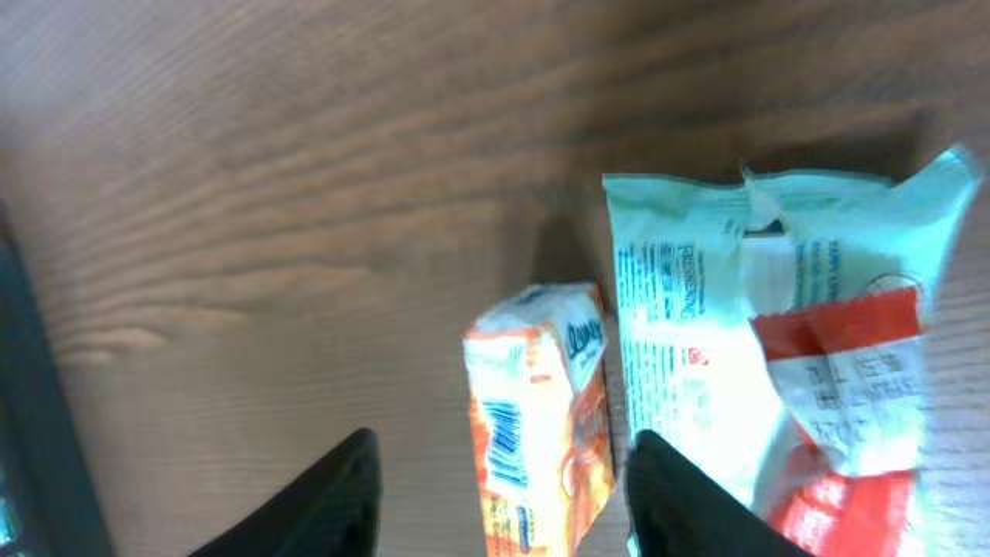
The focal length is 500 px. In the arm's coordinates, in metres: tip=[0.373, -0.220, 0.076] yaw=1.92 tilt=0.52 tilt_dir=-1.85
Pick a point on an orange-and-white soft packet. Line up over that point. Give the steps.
Orange-and-white soft packet: pixel (534, 341)
Where the gripper would land: (550, 397)
Offset right in the image ≈ -0.004 m
Offset up in the image ≈ 0.015 m
Image right, in the arm's axes = (cos(yaw), sin(yaw)) = (cos(1.92), sin(1.92)) = (-0.342, 0.940)
Image up, in the arm's axes = (-sin(yaw), cos(yaw)) = (-0.940, -0.342)
Move = offset right × image right + offset up × image up = -0.004 × (-0.342, 0.940) + 0.015 × (-0.940, -0.342) = (-0.013, -0.009) m
New position = tip + move = (0.373, -0.220) + (-0.013, -0.009) = (0.360, -0.229) m
Length of the move = √((-0.013)² + (-0.009)²) = 0.016 m
Lined up before the move (within 0.02 m)? 0.016 < 0.02, so yes
